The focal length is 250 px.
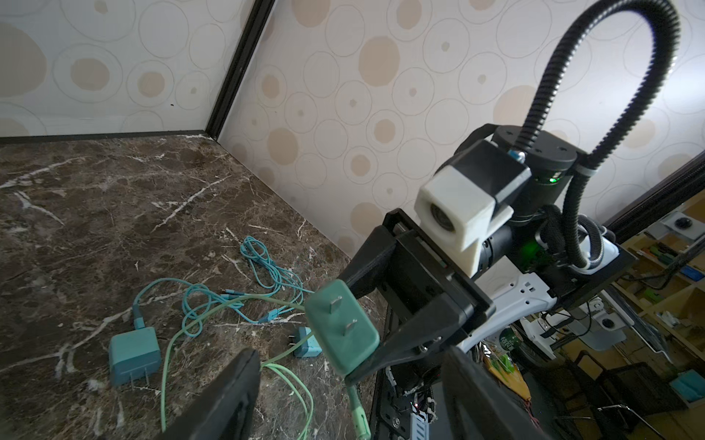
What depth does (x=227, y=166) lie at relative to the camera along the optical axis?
0.675 metres

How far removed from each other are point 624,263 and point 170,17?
89.2cm

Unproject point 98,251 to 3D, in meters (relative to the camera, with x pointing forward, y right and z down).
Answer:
(0.349, -0.356, 0.043)

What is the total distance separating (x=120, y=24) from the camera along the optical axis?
17.22 inches

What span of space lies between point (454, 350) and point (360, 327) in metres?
0.052

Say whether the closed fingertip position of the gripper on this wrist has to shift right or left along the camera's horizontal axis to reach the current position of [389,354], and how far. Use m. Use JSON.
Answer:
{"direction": "right", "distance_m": 0.024}

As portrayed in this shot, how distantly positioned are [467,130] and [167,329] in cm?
71.5

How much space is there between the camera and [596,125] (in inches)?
22.15

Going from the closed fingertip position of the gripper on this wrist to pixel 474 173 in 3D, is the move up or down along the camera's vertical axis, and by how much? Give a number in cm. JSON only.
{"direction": "up", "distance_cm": 7.2}

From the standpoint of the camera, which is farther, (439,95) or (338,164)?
(338,164)

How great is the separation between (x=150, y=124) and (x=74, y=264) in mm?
417

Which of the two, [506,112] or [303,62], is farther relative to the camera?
[303,62]

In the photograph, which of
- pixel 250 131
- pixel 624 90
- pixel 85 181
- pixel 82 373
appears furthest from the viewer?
pixel 250 131

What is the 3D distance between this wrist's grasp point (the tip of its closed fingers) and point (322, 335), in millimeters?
36

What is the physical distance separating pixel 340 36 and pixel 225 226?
1.705ft

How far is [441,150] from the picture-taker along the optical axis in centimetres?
65.8

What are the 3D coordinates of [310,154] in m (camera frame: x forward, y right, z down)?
(0.749, -0.117, -0.185)

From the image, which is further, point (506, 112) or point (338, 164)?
point (338, 164)

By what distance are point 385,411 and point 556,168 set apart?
1.510ft

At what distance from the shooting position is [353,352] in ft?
0.409

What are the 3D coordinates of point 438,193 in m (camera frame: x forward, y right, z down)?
(0.124, 0.045, -0.012)

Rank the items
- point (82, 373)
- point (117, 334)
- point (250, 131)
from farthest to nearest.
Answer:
point (250, 131) → point (117, 334) → point (82, 373)

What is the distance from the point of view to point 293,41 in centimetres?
65.6

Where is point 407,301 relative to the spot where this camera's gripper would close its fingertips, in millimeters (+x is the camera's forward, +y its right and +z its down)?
(114, 49, 15)

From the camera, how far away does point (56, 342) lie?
0.871 feet

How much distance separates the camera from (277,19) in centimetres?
64.8

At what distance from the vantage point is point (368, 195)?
2.455 feet
